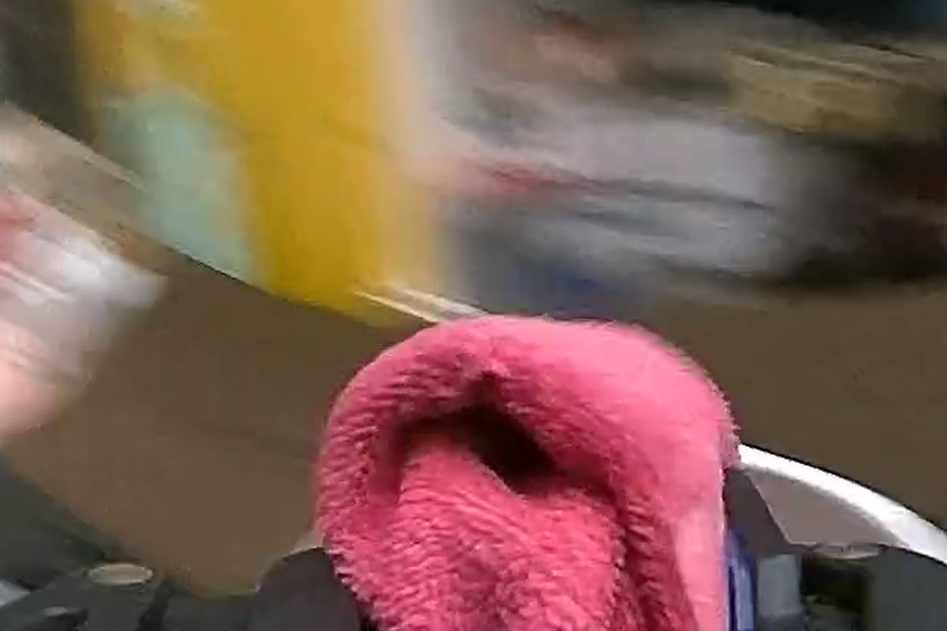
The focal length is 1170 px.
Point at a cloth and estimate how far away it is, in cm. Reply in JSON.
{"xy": [531, 534], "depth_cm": 9.2}
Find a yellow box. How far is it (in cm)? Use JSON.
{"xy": [250, 81], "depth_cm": 56.1}
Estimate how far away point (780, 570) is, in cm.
10.1
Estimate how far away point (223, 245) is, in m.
0.555
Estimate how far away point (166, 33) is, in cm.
53.9
